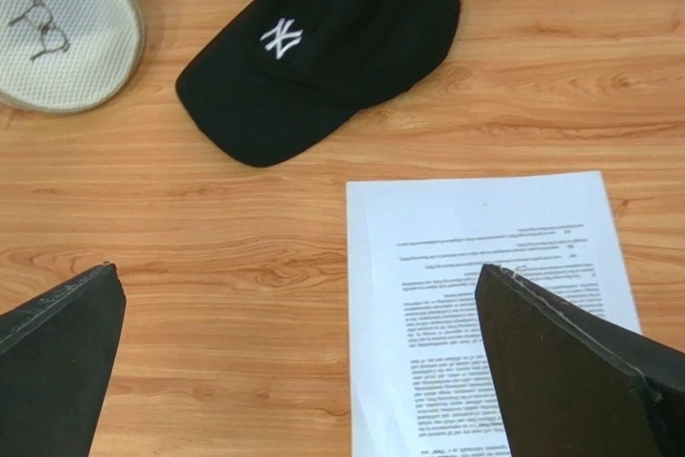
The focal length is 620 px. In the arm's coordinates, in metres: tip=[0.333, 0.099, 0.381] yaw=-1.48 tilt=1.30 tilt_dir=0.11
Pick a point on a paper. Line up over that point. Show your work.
Paper: pixel (433, 228)
Where the gripper would land: (340, 420)
Offset right in the picture ≈ 0.087 m
Offset up in the picture ≈ 0.159 m
Picture right, in the arm's axes = (cos(yaw), sin(yaw)) = (cos(-1.48), sin(-1.48)) = (0.091, -0.996)
Picture up, in the arm's axes = (-sin(yaw), cos(yaw)) = (0.996, 0.091)
Move = offset right * picture right + offset up * picture up = 0.087 * (0.091, -0.996) + 0.159 * (0.996, 0.091) = (0.166, -0.072) m
New position = tip + move = (0.333, 0.099) + (0.166, -0.072) = (0.499, 0.027) m
Length of the move = sqrt(0.166^2 + (-0.072)^2) = 0.181 m
Lined up to begin with (within 0.02 m)? 0.181 >= 0.02, so no
